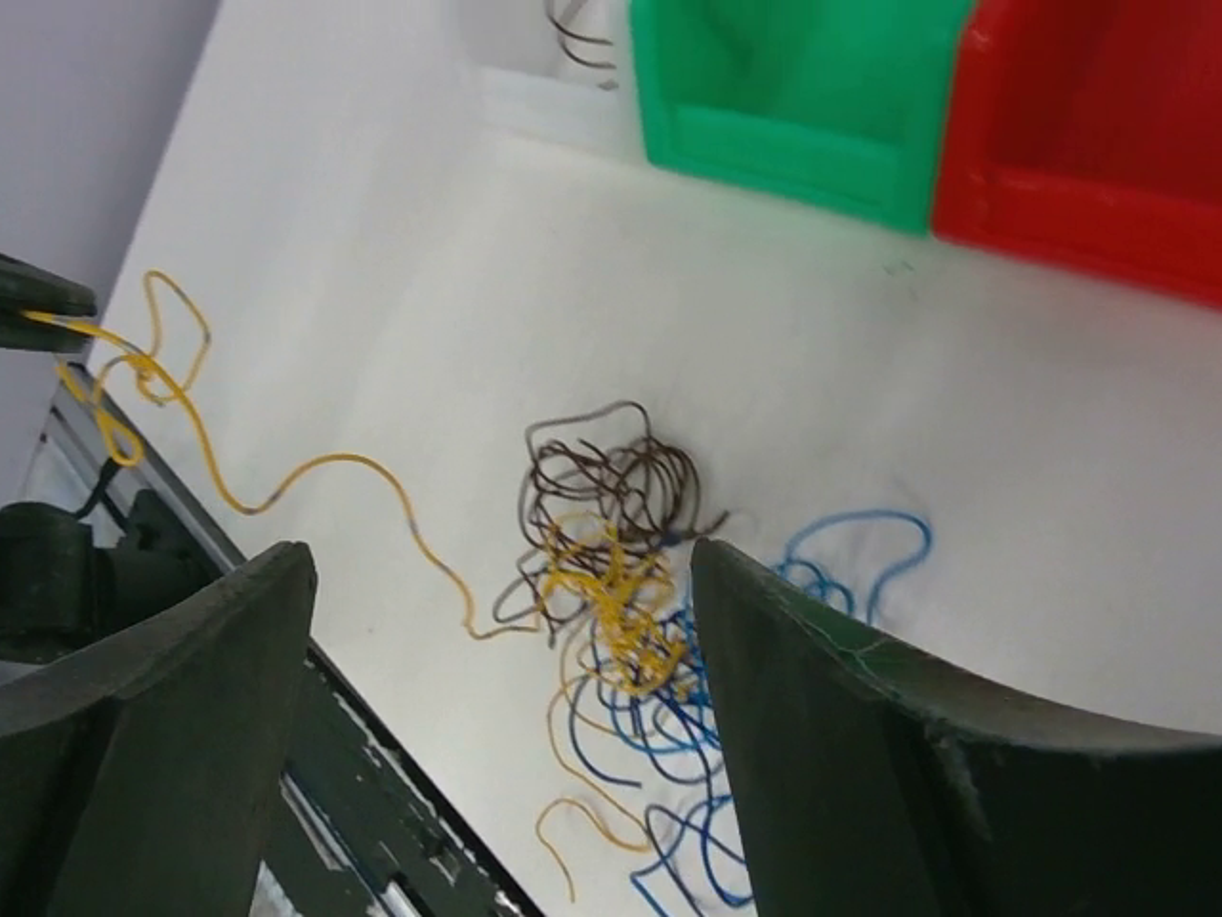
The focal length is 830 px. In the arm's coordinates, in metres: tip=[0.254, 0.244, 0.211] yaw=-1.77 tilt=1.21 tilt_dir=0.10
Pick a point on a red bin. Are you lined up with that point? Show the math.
Red bin: pixel (1131, 153)
Spot straight below the gripper: (843, 598)
Error right in the image ≈ 0.104 m
Error up in the image ≈ 0.136 m
Image right, in the arm's axes = (cos(yaw), sin(yaw)) = (cos(-1.77), sin(-1.77)) = (-0.198, -0.980)
Image up, in the arm's axes = (-sin(yaw), cos(yaw)) = (0.980, -0.198)
Move = error right * image right + error up * image up = 0.104 * (-0.198, -0.980) + 0.136 * (0.980, -0.198) = (0.113, -0.129) m
New position = tip + move = (0.254, 0.244) + (0.113, -0.129) = (0.367, 0.115) m
Length of the move = sqrt(0.113^2 + (-0.129)^2) = 0.171 m
Lined up (within 0.02 m)? 0.171 >= 0.02, so no
